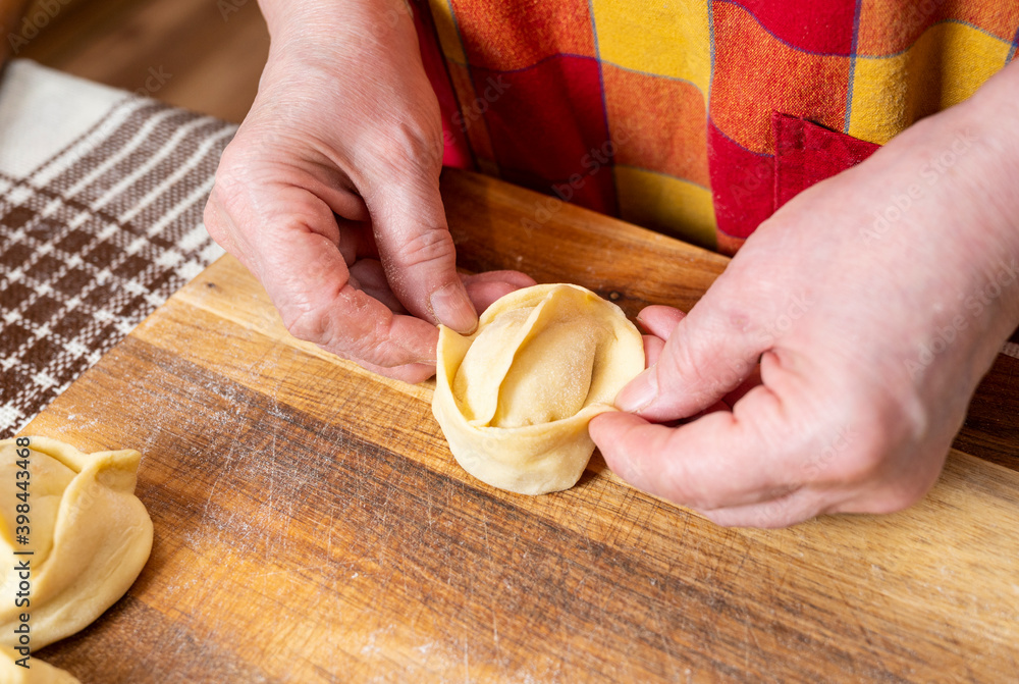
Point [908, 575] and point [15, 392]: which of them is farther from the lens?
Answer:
Point [15, 392]
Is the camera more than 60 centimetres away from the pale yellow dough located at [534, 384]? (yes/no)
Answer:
No
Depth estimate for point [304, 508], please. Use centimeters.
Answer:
~28.4 centimetres
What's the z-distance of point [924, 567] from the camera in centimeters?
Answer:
~25.8 centimetres
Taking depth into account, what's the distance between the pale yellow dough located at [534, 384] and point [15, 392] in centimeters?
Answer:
~19.3 centimetres
